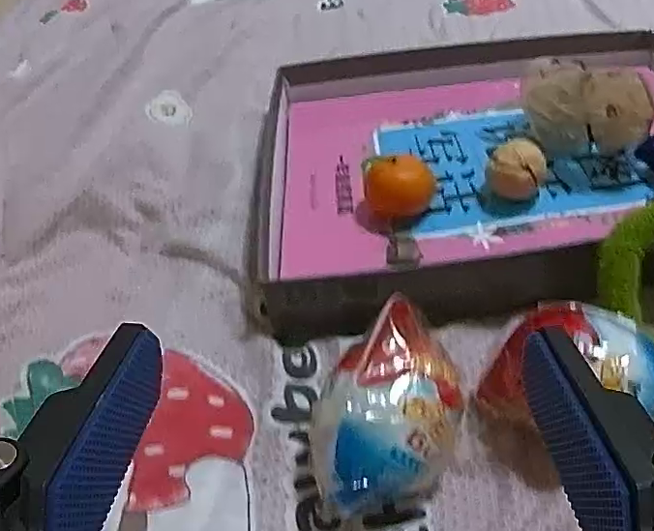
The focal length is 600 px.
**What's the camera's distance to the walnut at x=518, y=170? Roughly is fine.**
about 0.29 metres

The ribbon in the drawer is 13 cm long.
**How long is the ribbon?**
The ribbon is 13 cm long.

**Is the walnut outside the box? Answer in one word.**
No

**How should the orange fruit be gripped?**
Gently, without squeezing hard

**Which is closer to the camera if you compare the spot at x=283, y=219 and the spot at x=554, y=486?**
the spot at x=554, y=486

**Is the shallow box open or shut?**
Open at the top

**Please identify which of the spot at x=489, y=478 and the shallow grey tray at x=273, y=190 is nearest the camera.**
the spot at x=489, y=478

